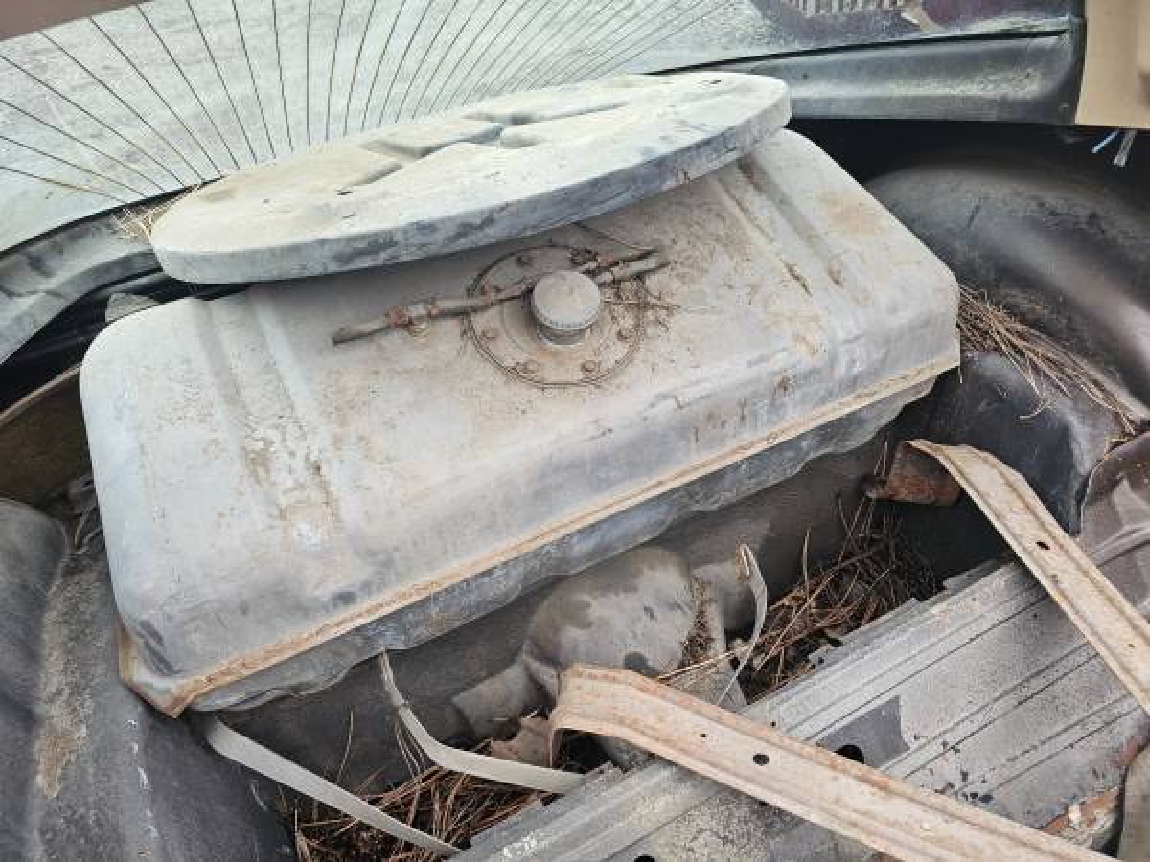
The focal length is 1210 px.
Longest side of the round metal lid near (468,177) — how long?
It's 55.5 centimeters long.
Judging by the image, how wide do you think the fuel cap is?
Close to 6.3 centimeters.
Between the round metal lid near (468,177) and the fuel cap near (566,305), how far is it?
~14.9 centimeters
